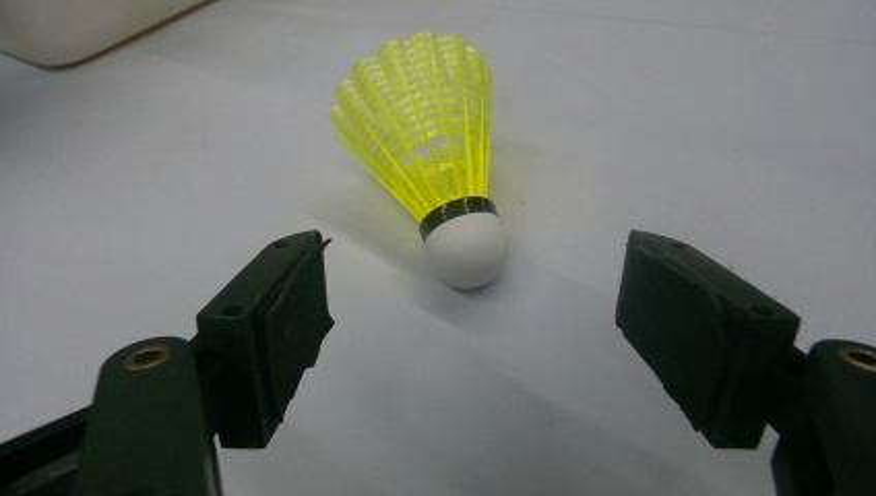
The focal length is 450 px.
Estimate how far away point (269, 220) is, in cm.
18.9
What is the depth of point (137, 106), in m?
0.278
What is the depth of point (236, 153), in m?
0.226
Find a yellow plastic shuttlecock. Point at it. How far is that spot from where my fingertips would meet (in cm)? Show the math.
Where the fingertips would meet: at (472, 274), depth ≈ 11.2 cm
Yellow plastic shuttlecock: at (412, 110), depth ≈ 14.9 cm
Forward = object depth - fingertip depth = 14.9 - 11.2 = 3.7 cm
Right of the fingertips ≈ -1.7 cm
Down from the fingertips ≈ -5.2 cm
Distance = √(forward² + right² + down²) = √(3.7² + (-1.7)² + (-5.2)²) = 6.6 cm
